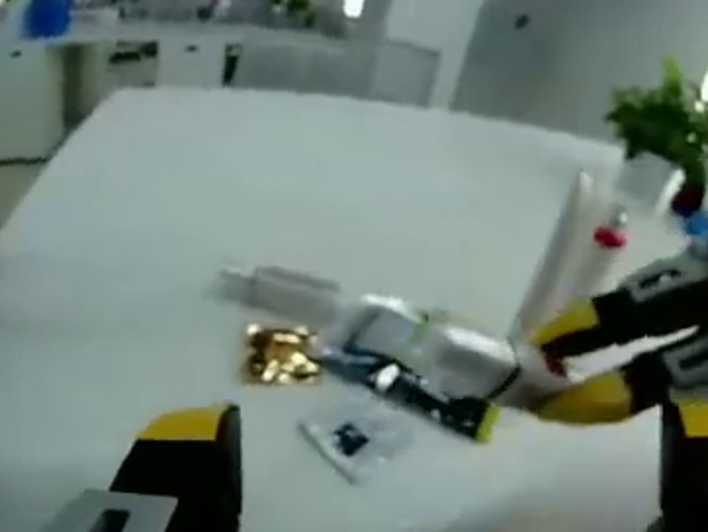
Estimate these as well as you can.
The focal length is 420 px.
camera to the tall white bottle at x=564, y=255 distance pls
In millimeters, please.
312 millimeters
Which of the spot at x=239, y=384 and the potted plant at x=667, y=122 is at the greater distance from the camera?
the potted plant at x=667, y=122
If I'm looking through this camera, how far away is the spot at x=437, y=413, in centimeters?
30.1 centimeters
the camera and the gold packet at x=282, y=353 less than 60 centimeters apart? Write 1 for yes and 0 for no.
1
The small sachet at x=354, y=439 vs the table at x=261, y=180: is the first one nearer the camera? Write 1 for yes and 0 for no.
1
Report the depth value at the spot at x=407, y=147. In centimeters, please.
82.9 centimeters
